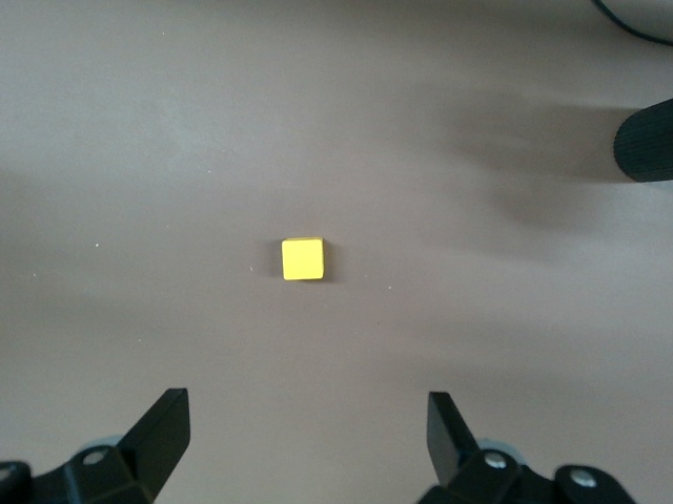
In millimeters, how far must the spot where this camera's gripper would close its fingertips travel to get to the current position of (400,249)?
406

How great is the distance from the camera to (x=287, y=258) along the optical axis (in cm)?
50.8

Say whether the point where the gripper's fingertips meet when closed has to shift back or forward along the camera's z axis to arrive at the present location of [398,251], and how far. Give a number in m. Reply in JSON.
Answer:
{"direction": "forward", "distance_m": 0.390}

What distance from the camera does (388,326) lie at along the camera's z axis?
56.5 cm

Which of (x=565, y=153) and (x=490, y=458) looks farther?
(x=565, y=153)

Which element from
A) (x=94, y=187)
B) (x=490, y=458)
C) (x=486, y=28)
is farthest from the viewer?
(x=94, y=187)

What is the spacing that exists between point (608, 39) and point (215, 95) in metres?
0.514

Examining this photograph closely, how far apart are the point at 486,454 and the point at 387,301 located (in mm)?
456

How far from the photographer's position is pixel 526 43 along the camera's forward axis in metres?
0.520

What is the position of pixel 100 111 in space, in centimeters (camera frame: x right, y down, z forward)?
(-32.3, -19.2, 54.5)

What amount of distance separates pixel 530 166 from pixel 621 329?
260 mm

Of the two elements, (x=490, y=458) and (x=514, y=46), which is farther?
(x=514, y=46)

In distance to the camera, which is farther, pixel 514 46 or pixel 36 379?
pixel 36 379

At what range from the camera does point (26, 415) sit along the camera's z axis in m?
0.597

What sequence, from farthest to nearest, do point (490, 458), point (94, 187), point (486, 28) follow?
point (94, 187), point (486, 28), point (490, 458)

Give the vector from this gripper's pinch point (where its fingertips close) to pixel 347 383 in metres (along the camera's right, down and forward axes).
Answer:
(0.023, 0.125, 0.412)

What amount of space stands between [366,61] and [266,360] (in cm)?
42.9

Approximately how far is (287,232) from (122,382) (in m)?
0.328

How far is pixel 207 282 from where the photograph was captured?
0.567 metres

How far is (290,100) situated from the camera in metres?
0.536

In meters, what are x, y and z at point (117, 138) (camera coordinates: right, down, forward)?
(-0.301, -0.157, 0.549)

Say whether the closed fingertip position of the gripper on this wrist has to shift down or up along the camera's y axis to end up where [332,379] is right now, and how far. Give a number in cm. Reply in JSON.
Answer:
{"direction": "down", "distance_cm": 11.9}

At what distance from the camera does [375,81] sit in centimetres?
53.0

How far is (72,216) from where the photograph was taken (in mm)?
562

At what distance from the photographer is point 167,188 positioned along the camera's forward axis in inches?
21.81

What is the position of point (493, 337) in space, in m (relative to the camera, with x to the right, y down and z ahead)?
(0.214, 0.117, 0.562)

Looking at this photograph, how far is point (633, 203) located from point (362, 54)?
1.347ft
